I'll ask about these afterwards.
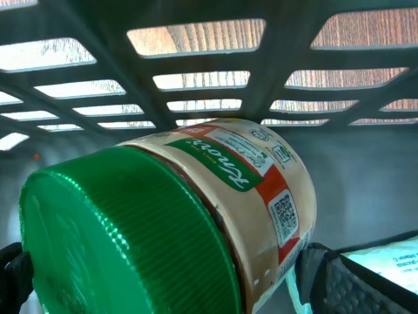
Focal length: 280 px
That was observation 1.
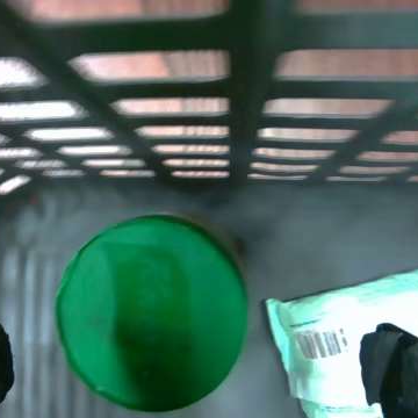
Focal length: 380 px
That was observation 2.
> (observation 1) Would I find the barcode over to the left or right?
right
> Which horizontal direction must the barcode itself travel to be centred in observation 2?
left
